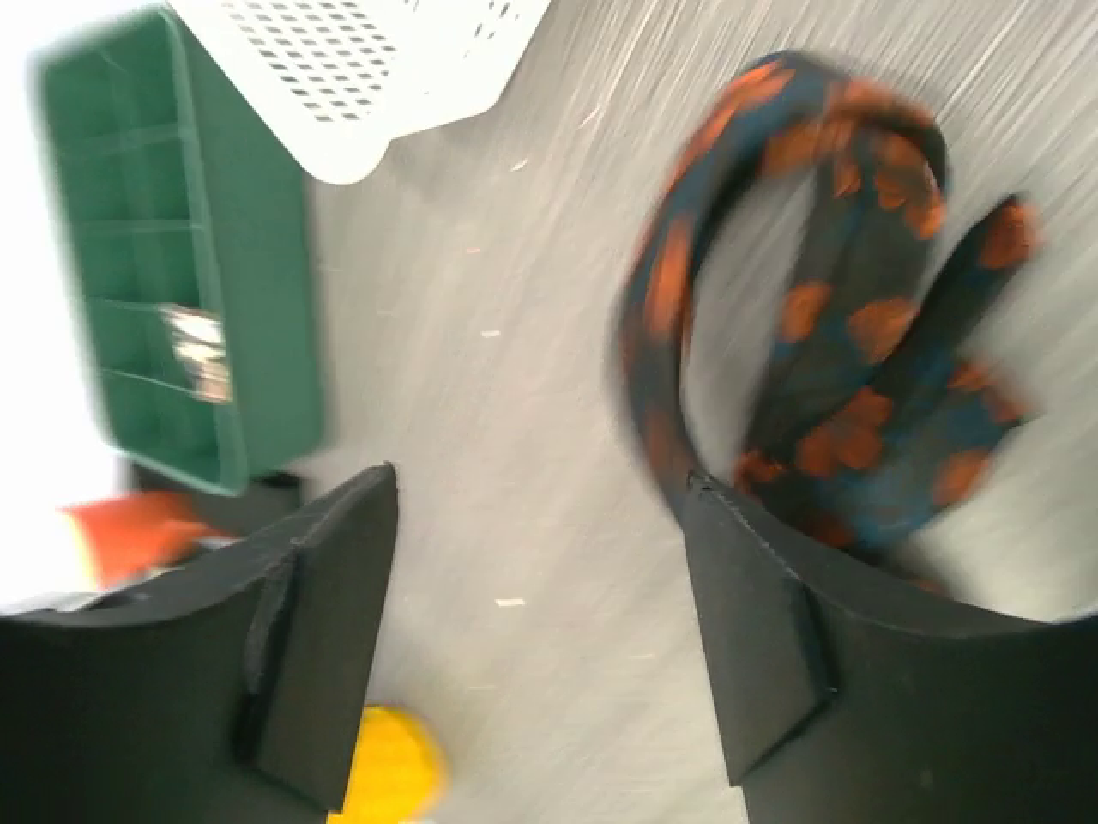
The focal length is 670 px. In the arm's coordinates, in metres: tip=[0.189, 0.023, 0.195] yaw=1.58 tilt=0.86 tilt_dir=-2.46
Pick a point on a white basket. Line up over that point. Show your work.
White basket: pixel (345, 76)
Where the gripper would land: (783, 379)
Error right in the image: about -0.210 m
Error up in the image: about 0.135 m
Image right, in the arm's axes = (cos(yaw), sin(yaw)) = (cos(1.58), sin(1.58)) = (-0.009, 1.000)
Image up, in the arm's axes = (-sin(yaw), cos(yaw)) = (-1.000, -0.009)
Move = error right * image right + error up * image up = -0.210 * (-0.009, 1.000) + 0.135 * (-1.000, -0.009) = (-0.133, -0.211) m
Goal = tip + move = (0.189, 0.023) + (-0.133, -0.211) = (0.056, -0.188) m
Length of the move = sqrt((-0.133)^2 + (-0.211)^2) = 0.249 m
Lined up before the move (within 0.02 m)? 0.249 >= 0.02, so no
